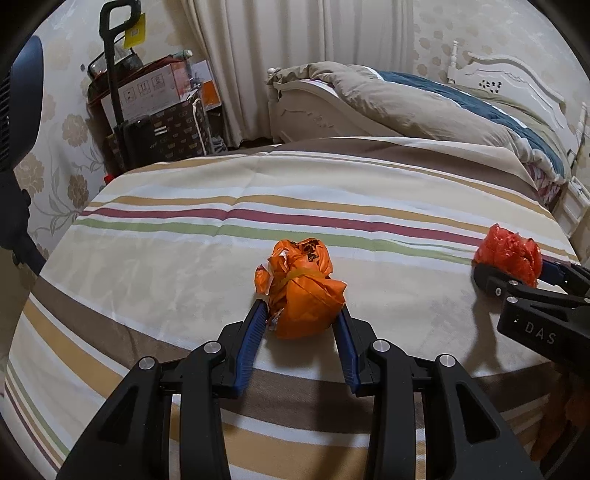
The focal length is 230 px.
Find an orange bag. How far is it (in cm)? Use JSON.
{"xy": [306, 300], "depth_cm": 9.4}
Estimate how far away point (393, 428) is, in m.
0.04
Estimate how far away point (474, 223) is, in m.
0.18
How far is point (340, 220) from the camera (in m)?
0.18
